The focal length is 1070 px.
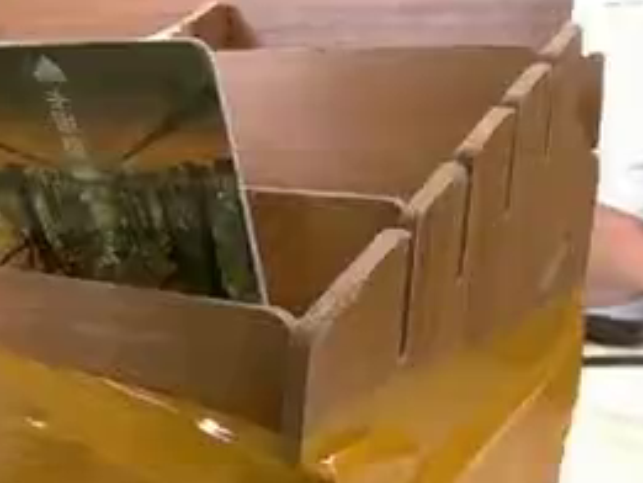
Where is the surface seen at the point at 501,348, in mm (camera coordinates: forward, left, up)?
(211, -32, -20)

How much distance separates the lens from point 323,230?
173mm

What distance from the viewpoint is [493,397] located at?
212 millimetres

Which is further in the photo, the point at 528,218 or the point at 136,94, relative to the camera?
the point at 528,218

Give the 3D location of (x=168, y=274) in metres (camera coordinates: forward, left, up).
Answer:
(0.161, 0.023, -0.005)

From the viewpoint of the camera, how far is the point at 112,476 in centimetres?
15.6

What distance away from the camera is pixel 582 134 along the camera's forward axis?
0.791ft

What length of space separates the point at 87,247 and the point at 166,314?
22mm

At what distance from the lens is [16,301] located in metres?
0.163

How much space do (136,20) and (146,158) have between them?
17.0 centimetres

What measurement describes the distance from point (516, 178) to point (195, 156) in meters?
0.077

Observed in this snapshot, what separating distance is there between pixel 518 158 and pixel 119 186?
8.1cm

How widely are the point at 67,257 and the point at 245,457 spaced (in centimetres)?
4.4

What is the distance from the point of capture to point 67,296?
158 mm

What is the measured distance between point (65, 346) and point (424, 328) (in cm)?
5.6

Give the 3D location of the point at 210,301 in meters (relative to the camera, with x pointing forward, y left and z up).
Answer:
(0.147, 0.016, -0.008)

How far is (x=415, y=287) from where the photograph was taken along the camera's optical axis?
0.166 metres

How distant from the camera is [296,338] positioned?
141 mm

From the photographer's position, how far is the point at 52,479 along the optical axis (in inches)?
6.37
